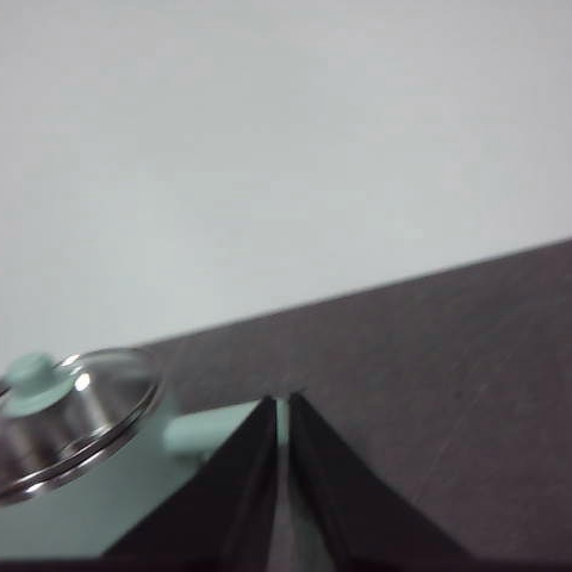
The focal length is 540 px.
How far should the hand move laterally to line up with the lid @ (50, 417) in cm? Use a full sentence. Relative to the jaws, the side-to-side position of the lid @ (50, 417) is 14.6 centimetres to the left.
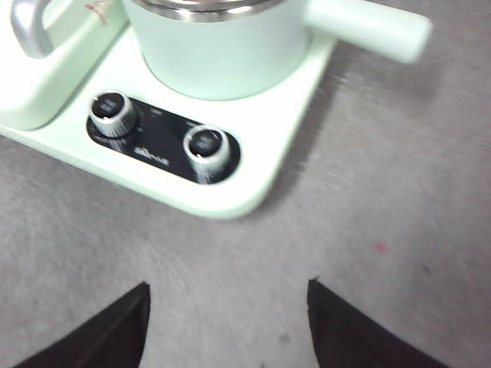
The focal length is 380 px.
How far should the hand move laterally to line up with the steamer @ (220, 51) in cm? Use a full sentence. Relative to the jaws, the side-to-side position of the steamer @ (220, 51) is 0.5 centimetres to the left.
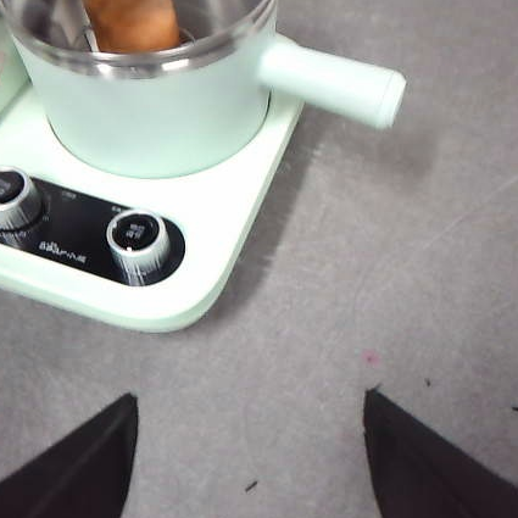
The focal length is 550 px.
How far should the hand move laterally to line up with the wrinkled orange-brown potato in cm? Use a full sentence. Relative to the jaws, the side-to-side position of the wrinkled orange-brown potato is 6.5 centimetres to the left.
